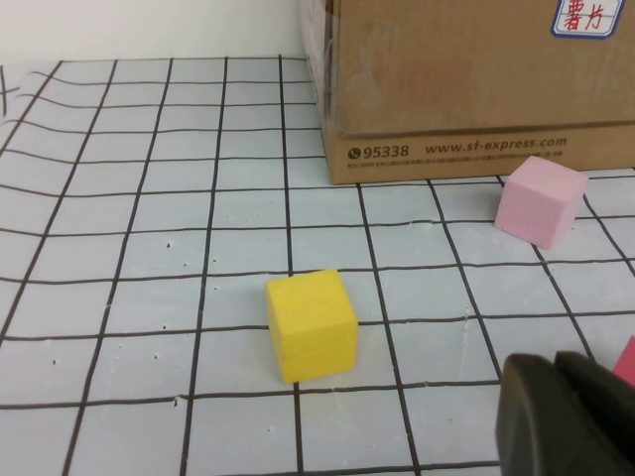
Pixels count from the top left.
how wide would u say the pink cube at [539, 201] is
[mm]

About 47 mm, judging by the image.

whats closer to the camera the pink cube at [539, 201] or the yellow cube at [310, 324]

The closer one is the yellow cube.

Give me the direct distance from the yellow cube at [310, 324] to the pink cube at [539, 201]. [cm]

Around 16.5 cm.

